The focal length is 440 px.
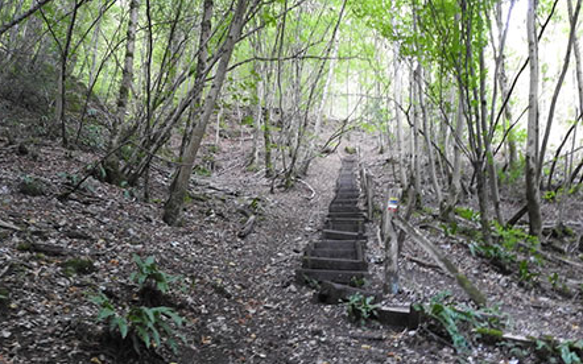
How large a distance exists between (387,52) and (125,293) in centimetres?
1958

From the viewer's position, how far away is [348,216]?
1058 cm

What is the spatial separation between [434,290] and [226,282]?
2.98 m

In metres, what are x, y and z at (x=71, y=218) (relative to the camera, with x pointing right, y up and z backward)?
(-3.18, -0.53, -6.38)

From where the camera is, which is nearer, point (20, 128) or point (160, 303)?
point (160, 303)

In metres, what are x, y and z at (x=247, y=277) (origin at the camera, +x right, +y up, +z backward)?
(-0.70, -1.51, -6.90)

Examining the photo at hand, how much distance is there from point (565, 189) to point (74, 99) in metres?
14.7

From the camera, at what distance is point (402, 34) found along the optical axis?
10847mm

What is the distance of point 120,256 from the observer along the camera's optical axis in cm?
576

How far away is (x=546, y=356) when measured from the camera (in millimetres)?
4175

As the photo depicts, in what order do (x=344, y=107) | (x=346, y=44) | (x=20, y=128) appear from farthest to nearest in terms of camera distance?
1. (x=344, y=107)
2. (x=346, y=44)
3. (x=20, y=128)

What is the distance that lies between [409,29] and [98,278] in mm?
9113

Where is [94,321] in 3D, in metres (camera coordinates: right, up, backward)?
(-1.85, -1.31, -4.09)

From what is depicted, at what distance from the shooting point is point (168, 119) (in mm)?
8318

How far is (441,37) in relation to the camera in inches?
326

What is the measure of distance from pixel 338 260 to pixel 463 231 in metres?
3.85

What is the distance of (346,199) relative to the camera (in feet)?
43.2

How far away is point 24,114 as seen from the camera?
11868 millimetres

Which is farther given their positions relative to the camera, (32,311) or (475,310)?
(475,310)

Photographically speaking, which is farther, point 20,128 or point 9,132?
point 20,128

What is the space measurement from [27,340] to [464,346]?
4030 millimetres

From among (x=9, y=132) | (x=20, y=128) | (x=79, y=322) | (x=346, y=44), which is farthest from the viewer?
(x=346, y=44)

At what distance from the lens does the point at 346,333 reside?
4.90 metres
